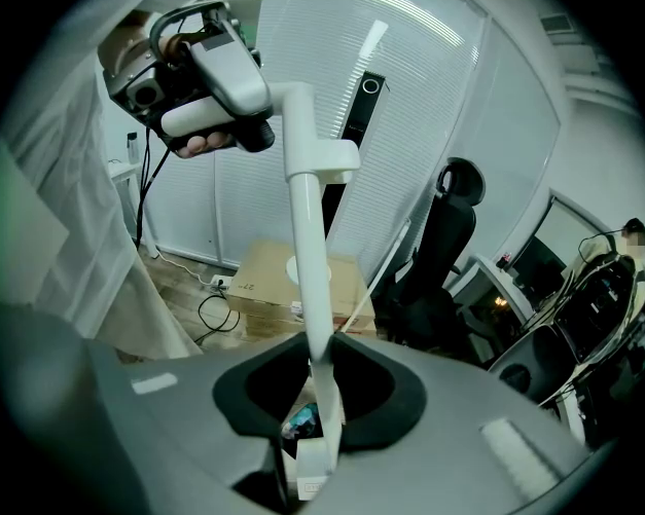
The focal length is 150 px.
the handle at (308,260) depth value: 0.096 m.
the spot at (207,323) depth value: 0.776 m.
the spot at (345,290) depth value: 0.805 m.
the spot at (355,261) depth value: 1.044 m.
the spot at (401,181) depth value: 0.781 m.
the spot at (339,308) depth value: 0.705 m.
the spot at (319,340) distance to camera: 0.099 m.
